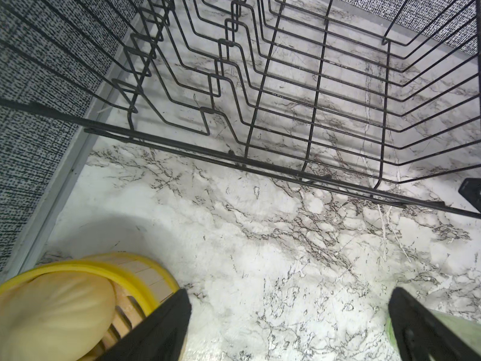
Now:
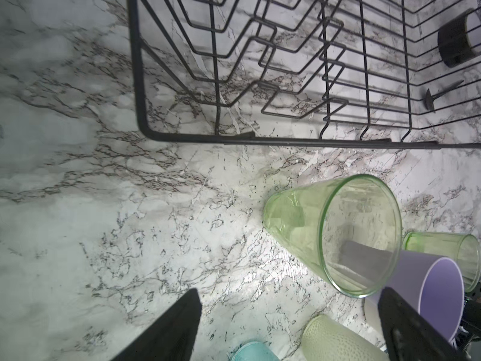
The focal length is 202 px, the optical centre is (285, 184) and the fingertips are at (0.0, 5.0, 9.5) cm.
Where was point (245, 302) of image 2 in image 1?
out of view
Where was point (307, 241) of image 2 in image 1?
out of view
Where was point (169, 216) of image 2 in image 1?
[318, 284]
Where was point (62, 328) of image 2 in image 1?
[233, 336]
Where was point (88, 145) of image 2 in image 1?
[291, 215]
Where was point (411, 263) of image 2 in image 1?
out of view
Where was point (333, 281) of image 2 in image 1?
out of view
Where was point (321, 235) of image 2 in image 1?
out of view
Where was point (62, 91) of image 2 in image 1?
[291, 180]
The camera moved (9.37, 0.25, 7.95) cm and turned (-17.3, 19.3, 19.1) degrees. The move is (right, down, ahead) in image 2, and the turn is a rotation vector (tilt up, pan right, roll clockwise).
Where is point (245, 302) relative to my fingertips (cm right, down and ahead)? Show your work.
Match in image 1: out of view, so can't triangulate
Depth ≈ 24.2 cm
Right of the camera ≈ -4.8 cm
Down from the camera ≈ 13.3 cm
Offset = (right, down, depth) − fingertips = (-4.8, 13.3, 24.2) − (0.0, 5.0, 9.5) = (-4.8, 8.3, 14.7) cm
Between the fingers? no
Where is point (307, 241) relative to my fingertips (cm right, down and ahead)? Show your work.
Match in image 1: out of view, so can't triangulate
Depth ≈ 14.0 cm
Right of the camera ≈ 1.5 cm
Down from the camera ≈ 3.7 cm
Offset = (right, down, depth) − fingertips = (1.5, 3.7, 14.0) − (0.0, 5.0, 9.5) = (1.5, -1.3, 4.5) cm
Between the fingers? no
